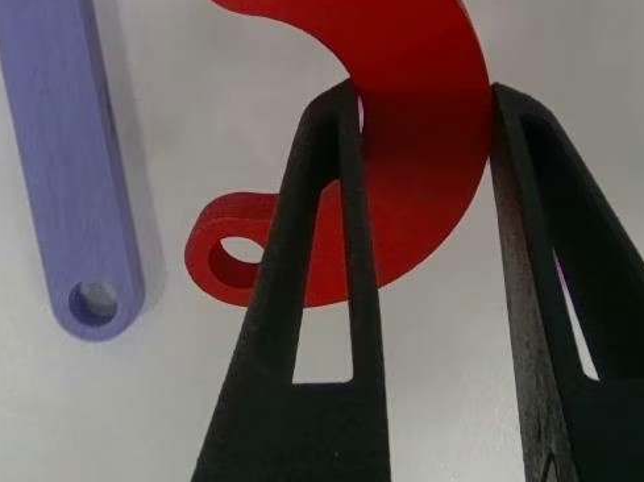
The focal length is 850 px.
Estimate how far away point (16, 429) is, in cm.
18.4
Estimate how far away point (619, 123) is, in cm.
17.2
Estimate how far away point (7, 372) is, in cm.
18.3
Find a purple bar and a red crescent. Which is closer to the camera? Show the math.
Purple bar: at (58, 124), depth ~ 16.8 cm
Red crescent: at (377, 63), depth ~ 12.1 cm
Comparison: 12.1 < 16.8
Closer to the camera: red crescent
